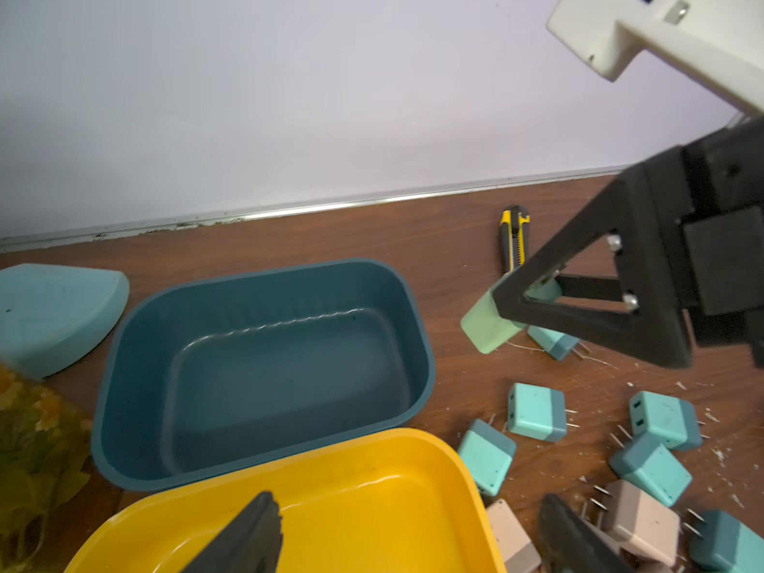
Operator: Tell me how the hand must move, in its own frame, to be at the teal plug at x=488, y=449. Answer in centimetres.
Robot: The hand-frame displacement from the fingertips to the teal plug at x=488, y=449 is 7.0 cm to the right, 12.7 cm down and 13.2 cm forward.
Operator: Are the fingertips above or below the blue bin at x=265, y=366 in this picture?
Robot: The fingertips appear below the blue bin at x=265, y=366 in the picture.
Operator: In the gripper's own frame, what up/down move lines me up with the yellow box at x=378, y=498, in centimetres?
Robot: For the arm to point straight at the yellow box at x=378, y=498, its up/down shift in gripper coordinates is 15.5 cm down.
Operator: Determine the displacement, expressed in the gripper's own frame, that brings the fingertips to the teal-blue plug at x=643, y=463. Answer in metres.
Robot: Go 0.202 m to the right, 0.140 m down and 0.129 m forward.
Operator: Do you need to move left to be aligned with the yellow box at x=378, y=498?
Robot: Yes.
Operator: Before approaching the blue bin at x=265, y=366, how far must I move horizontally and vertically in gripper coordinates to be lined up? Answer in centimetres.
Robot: Aligning the claw with the blue bin at x=265, y=366 in the gripper's own frame takes 13.6 cm to the left and 10.1 cm down.
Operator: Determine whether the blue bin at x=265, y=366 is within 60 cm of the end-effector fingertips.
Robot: Yes.
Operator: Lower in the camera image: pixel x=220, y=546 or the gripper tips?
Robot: In the camera image, pixel x=220, y=546 appears lower than the gripper tips.
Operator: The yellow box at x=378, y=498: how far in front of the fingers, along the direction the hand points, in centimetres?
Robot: The yellow box at x=378, y=498: 11.1 cm.
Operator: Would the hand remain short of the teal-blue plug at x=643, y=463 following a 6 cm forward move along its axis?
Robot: Yes.
